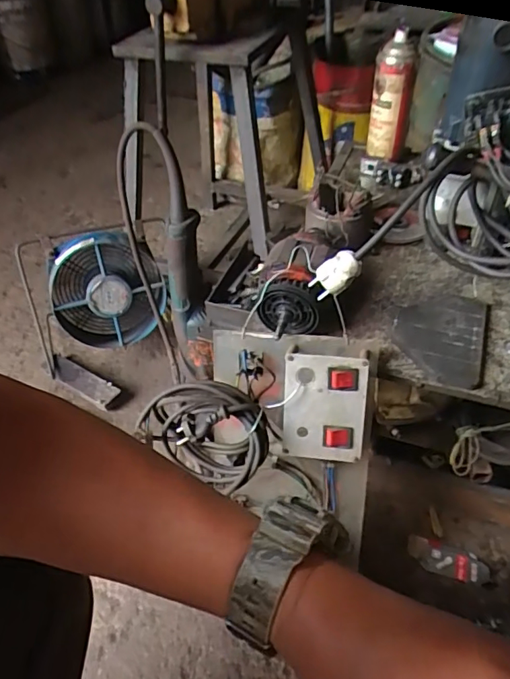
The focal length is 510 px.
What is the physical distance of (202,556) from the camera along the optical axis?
24.6 centimetres

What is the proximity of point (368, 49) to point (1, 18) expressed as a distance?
1.234 meters

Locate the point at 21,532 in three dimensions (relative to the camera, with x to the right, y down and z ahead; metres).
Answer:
(-0.121, 0.100, 0.262)

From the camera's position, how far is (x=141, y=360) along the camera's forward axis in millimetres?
1015

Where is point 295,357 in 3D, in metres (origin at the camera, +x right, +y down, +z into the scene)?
(0.043, 0.020, 0.544)

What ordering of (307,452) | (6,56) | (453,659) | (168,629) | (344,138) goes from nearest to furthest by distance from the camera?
(453,659)
(307,452)
(168,629)
(344,138)
(6,56)

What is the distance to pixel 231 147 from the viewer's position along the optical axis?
4.290 ft

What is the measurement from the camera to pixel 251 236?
1181mm

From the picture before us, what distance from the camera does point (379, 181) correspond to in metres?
0.858

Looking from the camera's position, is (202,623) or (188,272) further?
(188,272)

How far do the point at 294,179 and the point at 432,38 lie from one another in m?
0.476

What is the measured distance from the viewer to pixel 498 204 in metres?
0.612

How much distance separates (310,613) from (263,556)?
32mm

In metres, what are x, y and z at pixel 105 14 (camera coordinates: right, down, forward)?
(-0.466, -1.013, 1.572)

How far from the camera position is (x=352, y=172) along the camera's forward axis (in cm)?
92.4

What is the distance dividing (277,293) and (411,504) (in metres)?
0.408

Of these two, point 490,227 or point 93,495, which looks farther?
point 490,227

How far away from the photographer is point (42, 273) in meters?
1.219

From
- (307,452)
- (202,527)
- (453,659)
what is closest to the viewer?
(453,659)

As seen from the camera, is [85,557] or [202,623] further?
[202,623]

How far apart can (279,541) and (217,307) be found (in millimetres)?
464

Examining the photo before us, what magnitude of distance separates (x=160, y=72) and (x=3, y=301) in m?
0.666

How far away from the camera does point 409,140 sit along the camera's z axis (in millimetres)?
1048
